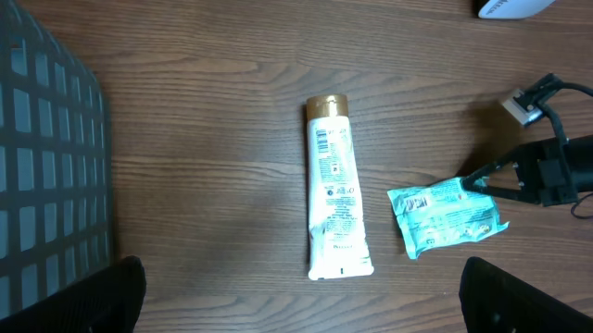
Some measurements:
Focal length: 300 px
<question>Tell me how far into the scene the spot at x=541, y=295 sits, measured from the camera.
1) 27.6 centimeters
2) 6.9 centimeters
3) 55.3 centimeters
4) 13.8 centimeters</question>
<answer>2</answer>
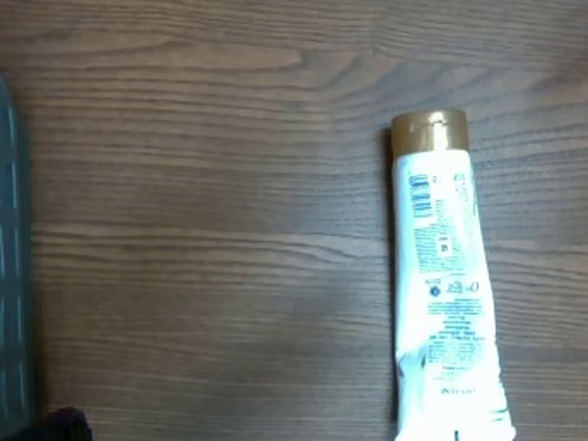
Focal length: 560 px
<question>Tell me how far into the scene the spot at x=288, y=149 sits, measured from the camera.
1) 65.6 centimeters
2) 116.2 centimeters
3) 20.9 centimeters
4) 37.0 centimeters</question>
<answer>4</answer>
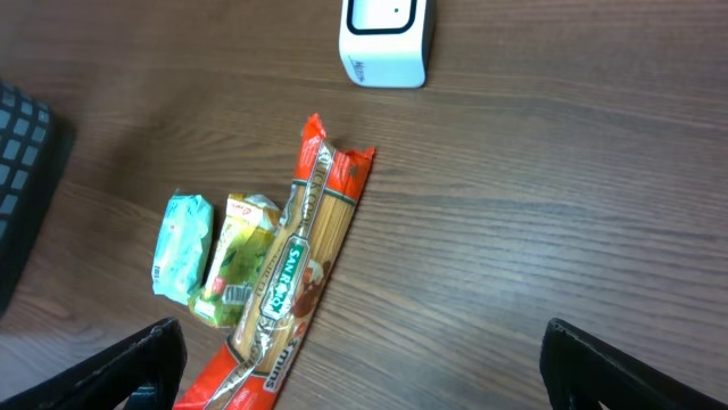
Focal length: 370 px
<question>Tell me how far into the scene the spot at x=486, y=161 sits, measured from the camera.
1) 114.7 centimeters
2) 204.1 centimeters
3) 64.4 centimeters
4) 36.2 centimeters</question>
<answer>4</answer>
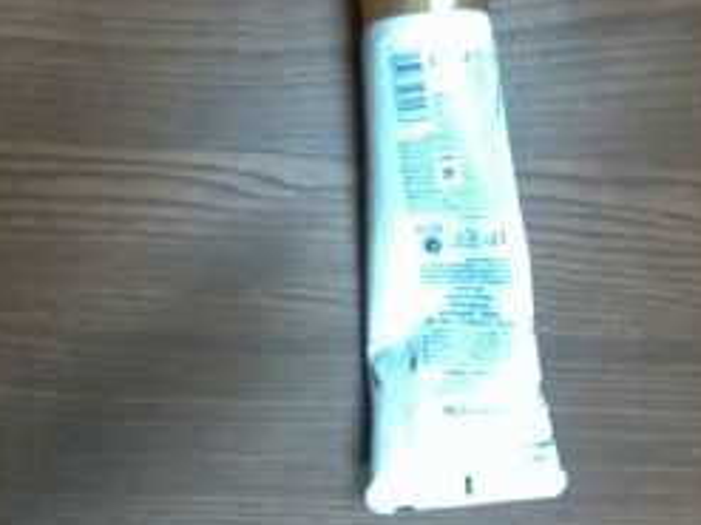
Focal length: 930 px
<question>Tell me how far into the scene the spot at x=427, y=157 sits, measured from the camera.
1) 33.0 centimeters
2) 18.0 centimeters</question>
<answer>1</answer>
